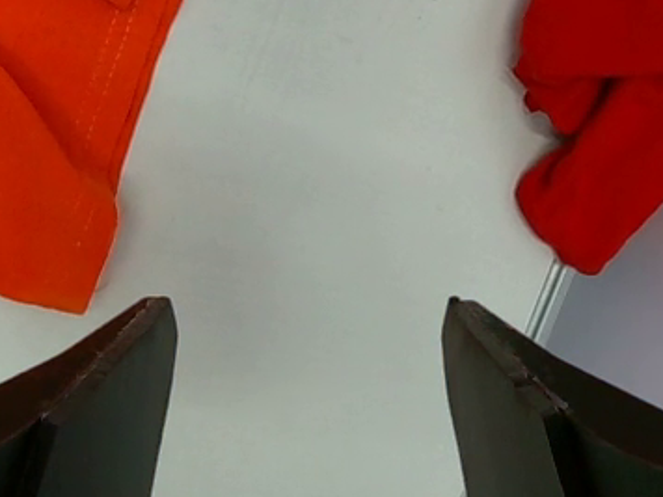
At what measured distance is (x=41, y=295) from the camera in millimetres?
280

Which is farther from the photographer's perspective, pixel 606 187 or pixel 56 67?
pixel 606 187

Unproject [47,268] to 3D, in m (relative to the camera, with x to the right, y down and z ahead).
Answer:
(-0.109, 0.008, 0.279)

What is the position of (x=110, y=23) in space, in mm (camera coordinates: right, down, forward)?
(-84, -86, 273)

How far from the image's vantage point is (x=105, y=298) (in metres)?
0.304

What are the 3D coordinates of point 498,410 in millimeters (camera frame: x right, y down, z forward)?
(24, 23, 107)

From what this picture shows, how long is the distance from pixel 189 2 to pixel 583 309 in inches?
12.43

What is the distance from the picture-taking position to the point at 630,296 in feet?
1.467

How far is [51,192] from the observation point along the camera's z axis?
27.5cm

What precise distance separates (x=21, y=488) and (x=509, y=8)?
1.115 ft

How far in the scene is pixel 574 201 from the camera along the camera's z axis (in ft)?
1.249

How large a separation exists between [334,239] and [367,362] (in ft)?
0.227

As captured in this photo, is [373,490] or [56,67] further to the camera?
[373,490]

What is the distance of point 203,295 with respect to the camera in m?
0.323

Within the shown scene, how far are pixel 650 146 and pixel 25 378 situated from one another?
34.7 cm

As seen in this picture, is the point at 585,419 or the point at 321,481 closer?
the point at 585,419

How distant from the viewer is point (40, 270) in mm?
279

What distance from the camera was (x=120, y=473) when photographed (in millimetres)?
110

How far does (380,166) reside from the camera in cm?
34.9

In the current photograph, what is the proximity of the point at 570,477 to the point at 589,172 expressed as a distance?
12.55 inches

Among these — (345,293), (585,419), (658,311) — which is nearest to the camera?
(585,419)

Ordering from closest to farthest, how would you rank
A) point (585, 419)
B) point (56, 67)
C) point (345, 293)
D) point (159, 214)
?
1. point (585, 419)
2. point (56, 67)
3. point (159, 214)
4. point (345, 293)

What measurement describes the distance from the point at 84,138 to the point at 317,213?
0.362 ft
